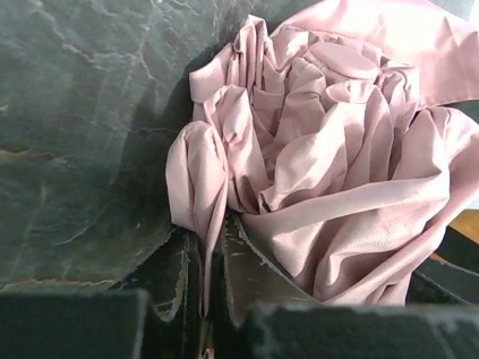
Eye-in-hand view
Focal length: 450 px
(1) Is the closing strap at 471,276 located at the right of the gripper, in this picture?
Solution: yes
(2) How far would my fingertips travel in a straight line to get to the pink fabric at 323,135? In inches, please.
Solution: 2.0
